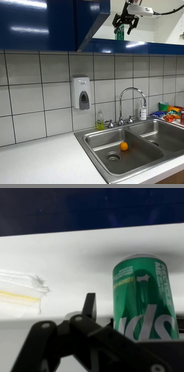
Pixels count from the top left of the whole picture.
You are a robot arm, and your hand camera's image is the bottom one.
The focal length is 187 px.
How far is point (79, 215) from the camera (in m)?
0.16
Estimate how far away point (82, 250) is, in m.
0.17
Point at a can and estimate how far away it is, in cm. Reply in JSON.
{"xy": [141, 290], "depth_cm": 16.0}
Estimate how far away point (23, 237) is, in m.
0.16
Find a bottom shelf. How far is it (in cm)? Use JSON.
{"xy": [61, 249], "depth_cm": 17.0}
